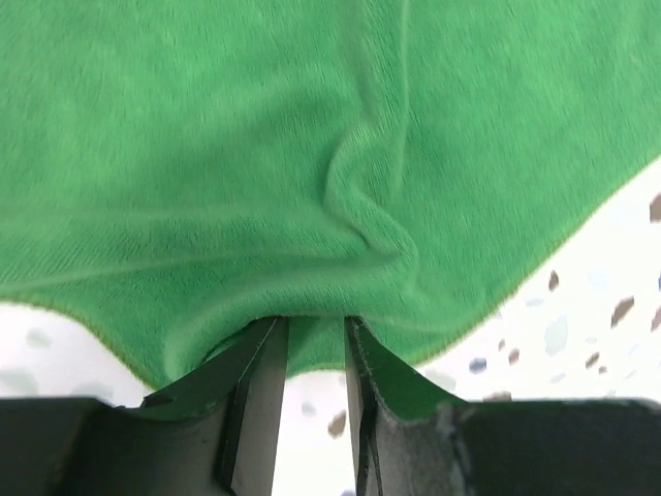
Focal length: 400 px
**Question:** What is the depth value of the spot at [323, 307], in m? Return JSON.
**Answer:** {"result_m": 0.157}

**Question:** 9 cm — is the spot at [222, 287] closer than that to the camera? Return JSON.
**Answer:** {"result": false}

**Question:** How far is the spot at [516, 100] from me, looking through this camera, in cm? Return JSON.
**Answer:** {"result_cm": 15.9}

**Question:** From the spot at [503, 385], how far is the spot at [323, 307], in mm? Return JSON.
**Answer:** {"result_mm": 121}

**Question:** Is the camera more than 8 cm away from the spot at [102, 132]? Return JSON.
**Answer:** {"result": true}

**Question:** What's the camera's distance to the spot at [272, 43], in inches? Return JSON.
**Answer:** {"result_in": 5.2}

